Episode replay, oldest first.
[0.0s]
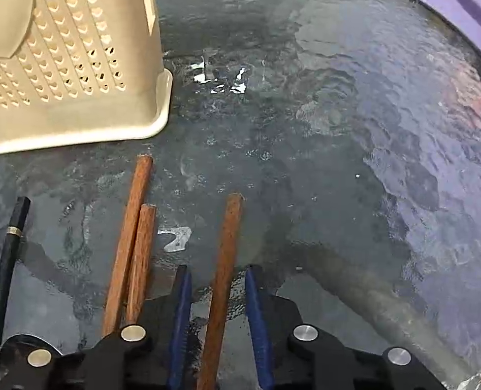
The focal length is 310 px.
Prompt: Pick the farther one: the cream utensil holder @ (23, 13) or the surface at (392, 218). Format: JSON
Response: {"answer": "surface at (392, 218)"}

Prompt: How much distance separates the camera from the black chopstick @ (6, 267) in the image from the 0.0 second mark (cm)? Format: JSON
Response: {"answer_cm": 12}

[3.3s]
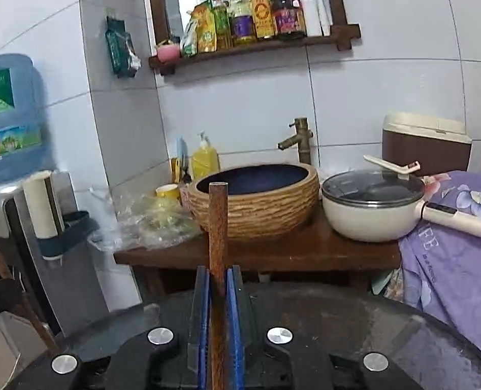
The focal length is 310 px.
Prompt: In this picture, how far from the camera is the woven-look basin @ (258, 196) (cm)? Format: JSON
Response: {"answer_cm": 76}

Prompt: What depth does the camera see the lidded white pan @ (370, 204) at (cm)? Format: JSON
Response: {"answer_cm": 68}

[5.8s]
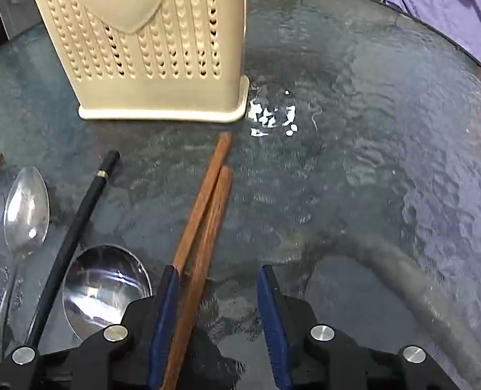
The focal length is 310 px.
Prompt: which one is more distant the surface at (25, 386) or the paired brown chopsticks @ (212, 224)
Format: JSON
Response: {"answer": "paired brown chopsticks @ (212, 224)"}

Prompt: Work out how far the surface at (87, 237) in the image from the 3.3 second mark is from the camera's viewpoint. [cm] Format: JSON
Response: {"answer_cm": 87}

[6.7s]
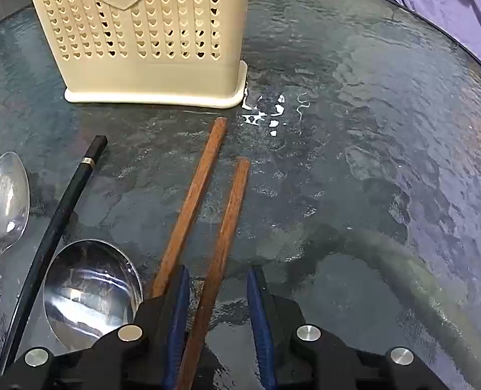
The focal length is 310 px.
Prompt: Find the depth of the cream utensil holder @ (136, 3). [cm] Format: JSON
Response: {"answer_cm": 14}

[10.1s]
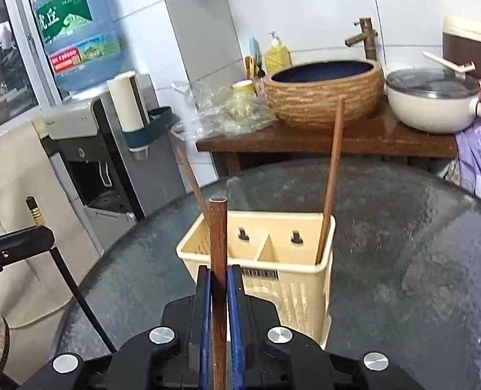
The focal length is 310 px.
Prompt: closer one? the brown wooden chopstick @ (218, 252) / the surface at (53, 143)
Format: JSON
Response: {"answer": "brown wooden chopstick @ (218, 252)"}

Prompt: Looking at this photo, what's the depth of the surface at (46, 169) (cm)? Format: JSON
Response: {"answer_cm": 102}

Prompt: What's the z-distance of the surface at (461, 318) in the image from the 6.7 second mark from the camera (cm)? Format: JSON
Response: {"answer_cm": 13}

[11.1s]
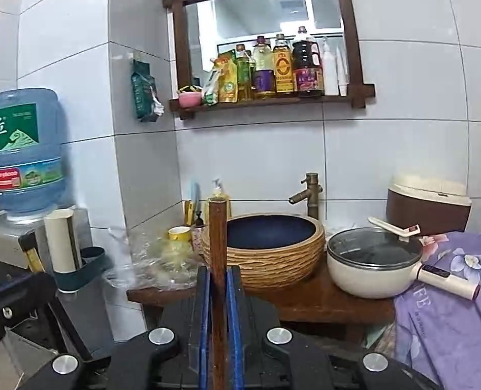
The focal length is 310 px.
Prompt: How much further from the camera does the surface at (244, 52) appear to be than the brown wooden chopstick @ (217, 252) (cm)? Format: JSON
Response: {"answer_cm": 95}

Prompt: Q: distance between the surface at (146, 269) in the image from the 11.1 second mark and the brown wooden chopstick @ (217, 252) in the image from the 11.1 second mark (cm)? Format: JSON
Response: {"answer_cm": 90}

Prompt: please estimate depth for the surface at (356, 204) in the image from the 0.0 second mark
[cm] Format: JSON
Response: {"answer_cm": 15}

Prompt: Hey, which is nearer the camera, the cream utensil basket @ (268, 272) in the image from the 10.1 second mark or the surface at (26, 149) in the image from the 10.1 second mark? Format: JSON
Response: {"answer": "cream utensil basket @ (268, 272) in the image from the 10.1 second mark"}

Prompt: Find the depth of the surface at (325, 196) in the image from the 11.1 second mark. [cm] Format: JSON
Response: {"answer_cm": 116}

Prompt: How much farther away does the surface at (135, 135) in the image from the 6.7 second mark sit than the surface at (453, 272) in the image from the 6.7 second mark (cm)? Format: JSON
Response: {"answer_cm": 4}

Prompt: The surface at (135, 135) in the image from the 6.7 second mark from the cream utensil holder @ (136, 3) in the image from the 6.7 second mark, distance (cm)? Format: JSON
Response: {"answer_cm": 8}

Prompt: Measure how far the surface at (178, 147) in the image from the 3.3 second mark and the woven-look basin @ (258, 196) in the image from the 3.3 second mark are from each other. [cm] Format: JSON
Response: {"answer_cm": 56}

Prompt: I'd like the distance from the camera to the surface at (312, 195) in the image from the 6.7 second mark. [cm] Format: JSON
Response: {"answer_cm": 17}

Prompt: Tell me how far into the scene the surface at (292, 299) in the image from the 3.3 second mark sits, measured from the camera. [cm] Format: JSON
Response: {"answer_cm": 59}

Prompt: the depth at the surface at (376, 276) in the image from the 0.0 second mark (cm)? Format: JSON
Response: {"answer_cm": 14}

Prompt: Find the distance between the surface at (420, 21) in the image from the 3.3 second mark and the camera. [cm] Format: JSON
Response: {"answer_cm": 86}

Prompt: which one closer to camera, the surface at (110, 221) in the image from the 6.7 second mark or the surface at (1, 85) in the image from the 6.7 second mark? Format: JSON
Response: {"answer": "surface at (110, 221) in the image from the 6.7 second mark"}

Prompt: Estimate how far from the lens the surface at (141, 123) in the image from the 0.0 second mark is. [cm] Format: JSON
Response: {"answer_cm": 17}

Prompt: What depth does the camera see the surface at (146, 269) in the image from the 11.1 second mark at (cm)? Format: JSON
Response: {"answer_cm": 95}

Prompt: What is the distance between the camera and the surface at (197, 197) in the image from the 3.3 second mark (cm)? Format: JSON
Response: {"answer_cm": 84}

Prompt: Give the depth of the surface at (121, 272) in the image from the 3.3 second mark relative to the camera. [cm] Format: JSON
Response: {"answer_cm": 98}

